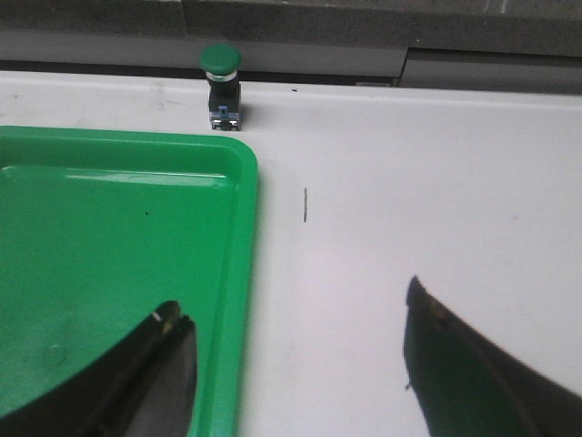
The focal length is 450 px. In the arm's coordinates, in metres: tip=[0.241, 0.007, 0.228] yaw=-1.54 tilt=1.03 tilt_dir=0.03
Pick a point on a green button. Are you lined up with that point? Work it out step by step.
Green button: pixel (219, 58)
Going straight down, the gripper lands: below the picture
Error right in the picture ~ -0.064 m
Error up in the picture ~ 0.303 m
Picture right, in the arm's axes = (cos(yaw), sin(yaw)) = (cos(-1.54), sin(-1.54)) = (0.031, -1.000)
Picture up, in the arm's axes = (-sin(yaw), cos(yaw)) = (1.000, 0.031)
Move = error right * picture right + error up * picture up = -0.064 * (0.031, -1.000) + 0.303 * (1.000, 0.031) = (0.301, 0.073) m
New position = tip + move = (0.241, 0.007) + (0.301, 0.073) = (0.542, 0.080) m
Distance to move = sqrt(0.301**2 + 0.073**2) = 0.310 m
Lined up (within 0.02 m)? 0.310 >= 0.02, so no
